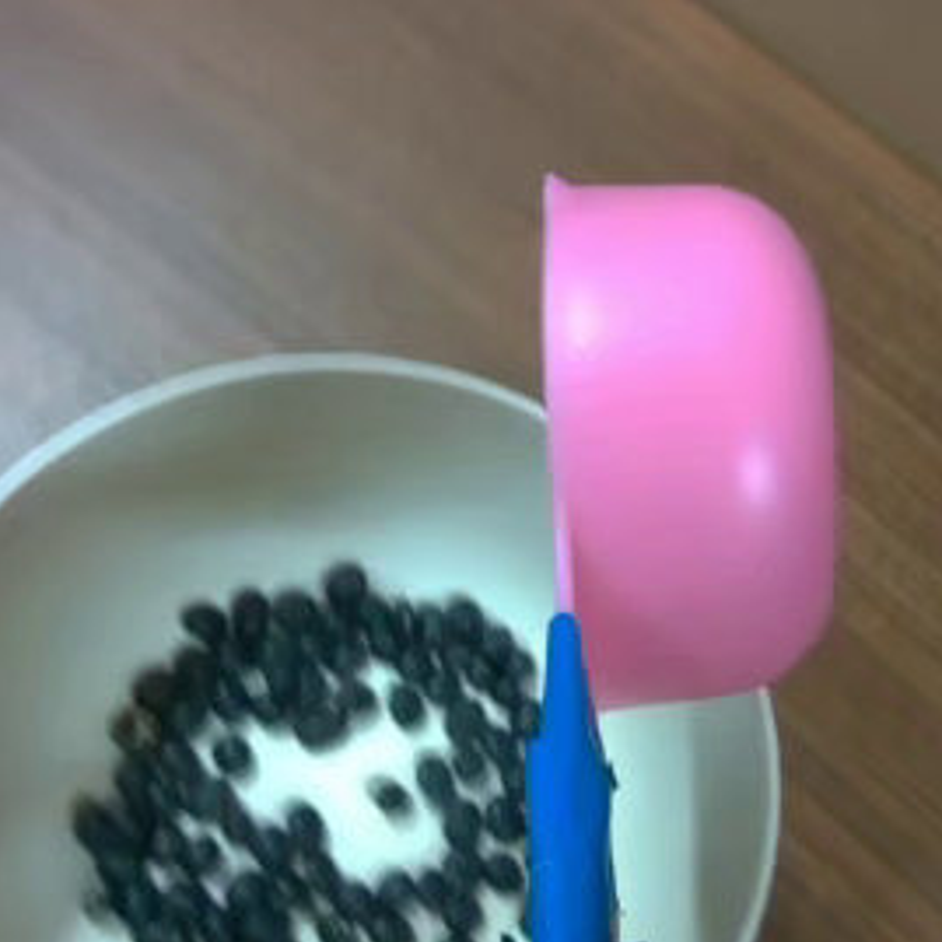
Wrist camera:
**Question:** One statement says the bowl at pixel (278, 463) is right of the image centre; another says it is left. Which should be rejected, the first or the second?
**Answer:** The first.

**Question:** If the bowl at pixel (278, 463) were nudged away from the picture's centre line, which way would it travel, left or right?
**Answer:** Left.

